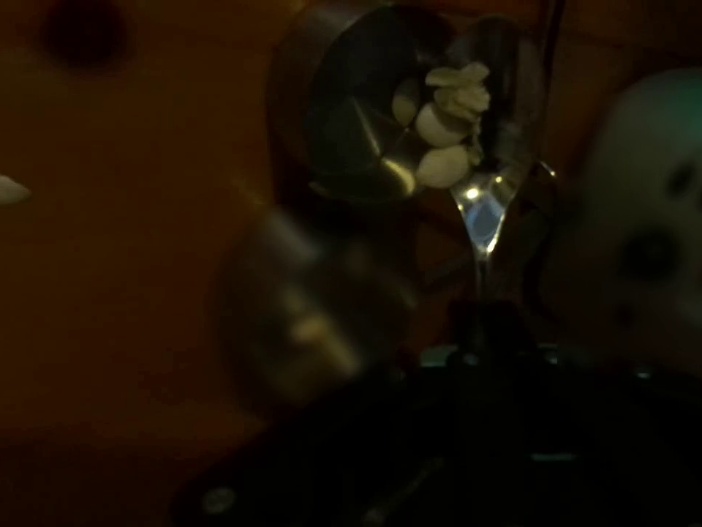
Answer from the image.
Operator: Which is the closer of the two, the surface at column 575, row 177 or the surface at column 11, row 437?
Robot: the surface at column 11, row 437
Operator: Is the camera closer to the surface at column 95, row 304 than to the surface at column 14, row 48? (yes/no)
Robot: no
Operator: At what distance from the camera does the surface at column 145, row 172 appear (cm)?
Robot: roughly 16.1 centimeters
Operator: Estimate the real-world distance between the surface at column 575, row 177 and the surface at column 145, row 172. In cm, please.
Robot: roughly 20.7 centimeters
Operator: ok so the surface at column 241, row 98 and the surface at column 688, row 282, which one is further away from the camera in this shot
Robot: the surface at column 688, row 282
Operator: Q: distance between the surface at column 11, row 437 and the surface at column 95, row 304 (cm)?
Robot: roughly 5.3 centimeters
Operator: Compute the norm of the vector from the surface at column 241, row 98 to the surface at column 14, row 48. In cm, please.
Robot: roughly 5.7 centimeters
